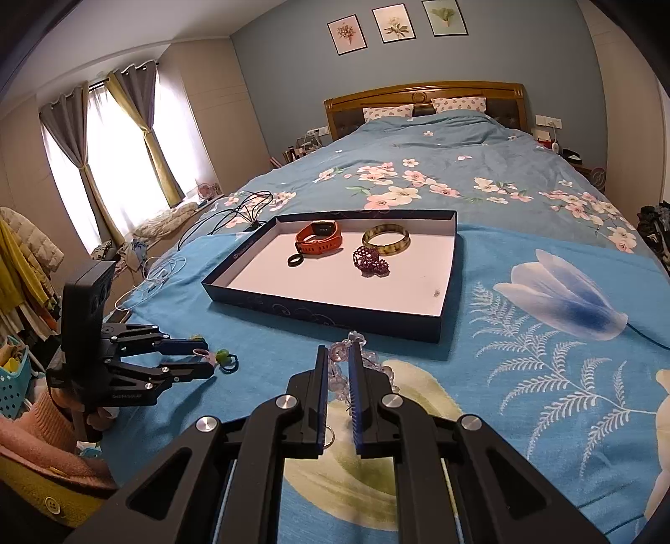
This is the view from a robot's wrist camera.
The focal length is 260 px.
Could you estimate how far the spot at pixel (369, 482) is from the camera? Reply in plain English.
From the lens, the spot at pixel (369, 482) is about 126 millimetres away.
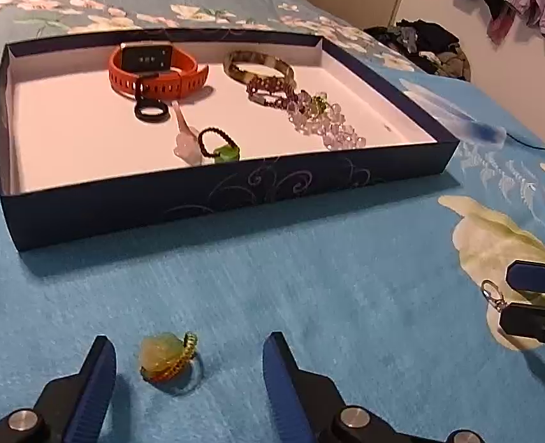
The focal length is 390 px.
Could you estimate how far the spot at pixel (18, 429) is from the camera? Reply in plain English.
From the lens, the spot at pixel (18, 429) is about 58 millimetres away.
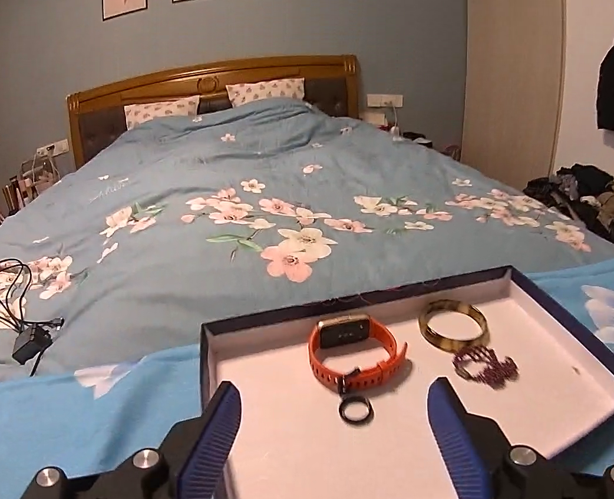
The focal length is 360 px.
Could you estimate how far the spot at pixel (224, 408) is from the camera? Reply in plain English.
From the lens, the spot at pixel (224, 408) is about 98 millimetres away.
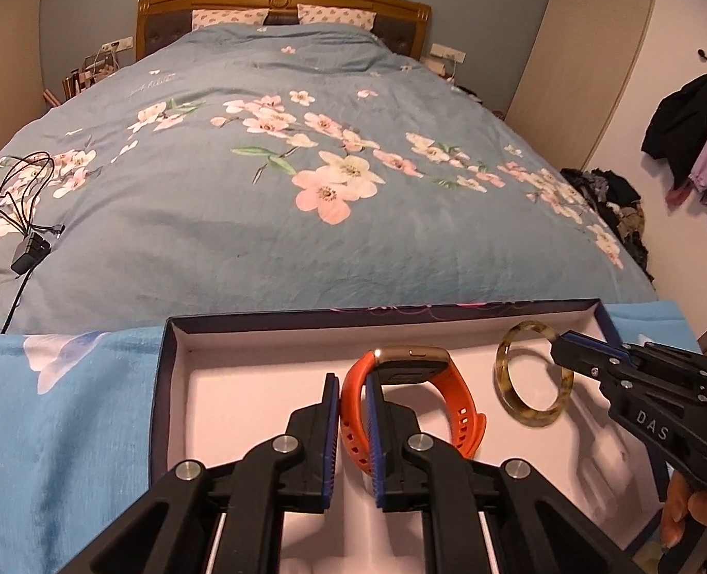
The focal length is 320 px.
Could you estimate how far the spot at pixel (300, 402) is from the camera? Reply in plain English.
From the lens, the spot at pixel (300, 402) is about 147 millimetres away.
